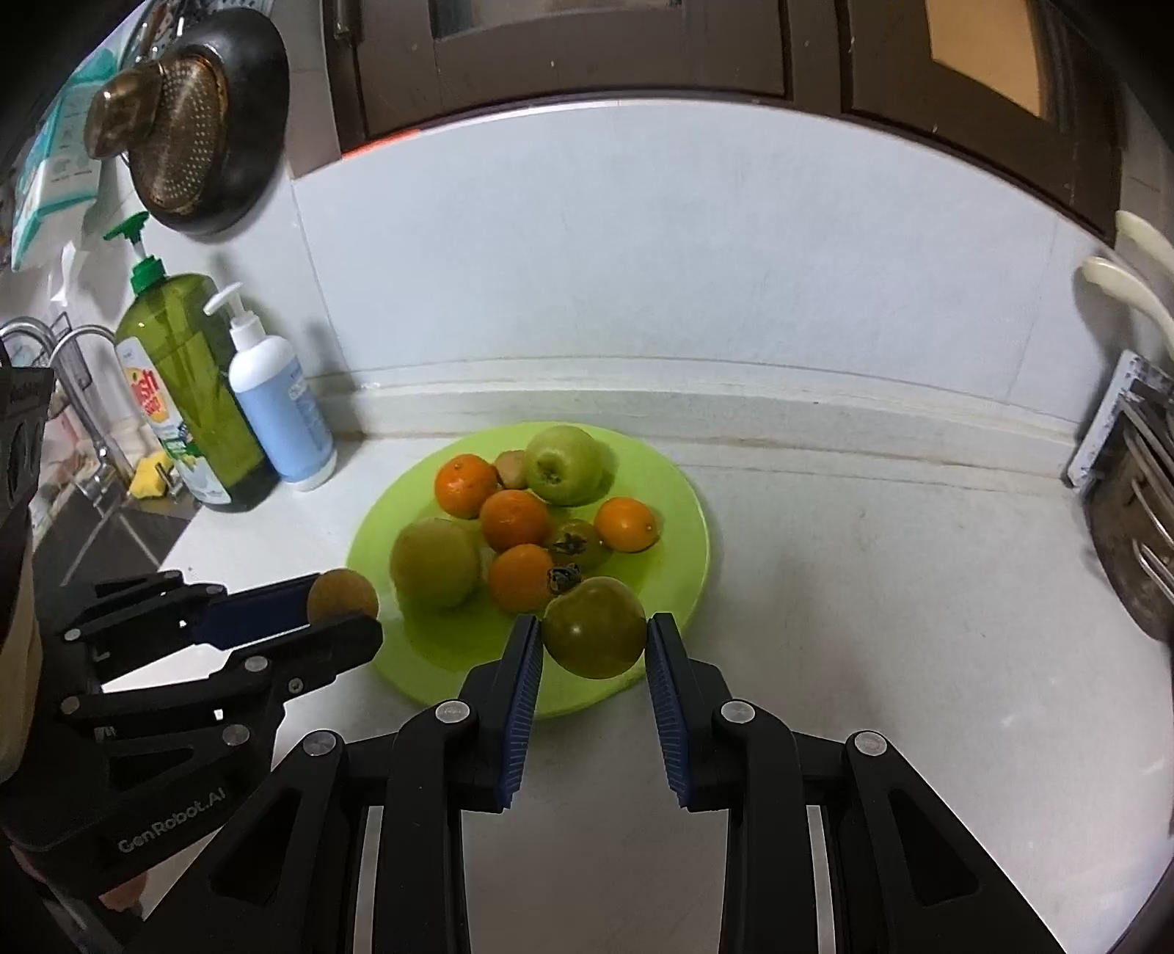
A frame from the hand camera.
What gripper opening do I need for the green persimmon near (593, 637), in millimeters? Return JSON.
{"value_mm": 28}
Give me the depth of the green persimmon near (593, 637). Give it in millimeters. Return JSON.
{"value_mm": 112}
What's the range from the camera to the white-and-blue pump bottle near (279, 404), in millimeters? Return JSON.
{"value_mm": 284}
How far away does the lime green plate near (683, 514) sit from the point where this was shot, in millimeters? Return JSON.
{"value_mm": 267}
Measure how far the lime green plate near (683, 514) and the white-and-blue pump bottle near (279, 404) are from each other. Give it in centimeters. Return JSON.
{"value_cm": 30.9}
